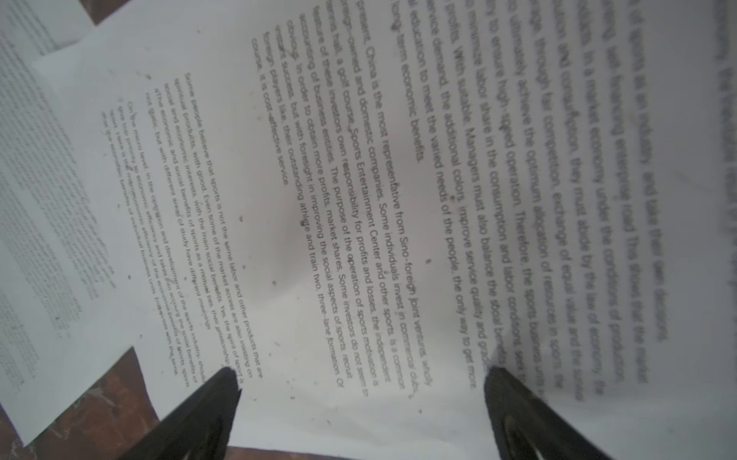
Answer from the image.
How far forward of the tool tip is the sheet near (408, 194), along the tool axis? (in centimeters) 3 cm
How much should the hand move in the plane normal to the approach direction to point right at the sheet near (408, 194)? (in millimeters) right by 19 mm, then up by 57 mm
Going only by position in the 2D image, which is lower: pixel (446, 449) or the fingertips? pixel (446, 449)
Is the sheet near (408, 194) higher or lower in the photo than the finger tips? higher
